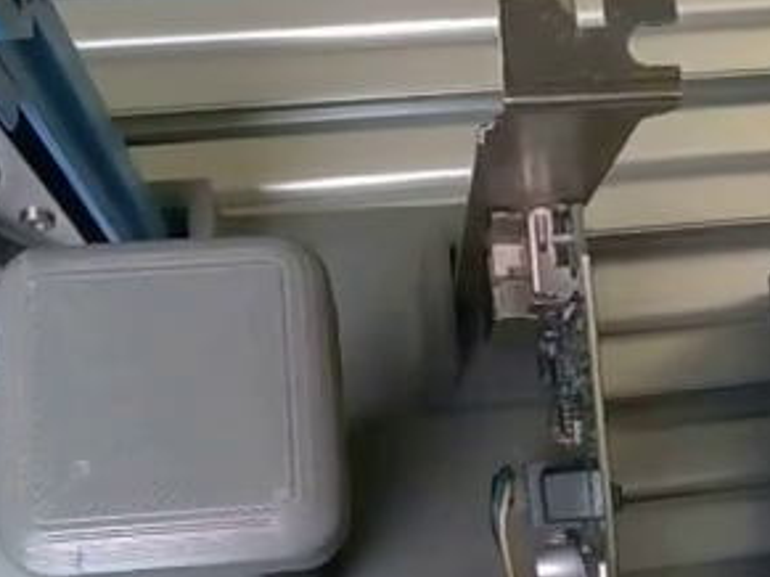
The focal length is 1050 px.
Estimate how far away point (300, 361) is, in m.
0.09
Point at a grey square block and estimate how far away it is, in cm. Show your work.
Location: (165, 432)
Edge pixels: (167, 245), (172, 568)
Size in pixels = √((172 − 167)² + (568 − 245)²) = 323 px
Real size ≈ 2.7 cm
Depth = focal length × real size / size in pixels = 1050 × 2.7 / 323 = 8.8 cm
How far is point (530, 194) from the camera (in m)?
0.14
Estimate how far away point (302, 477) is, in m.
0.09
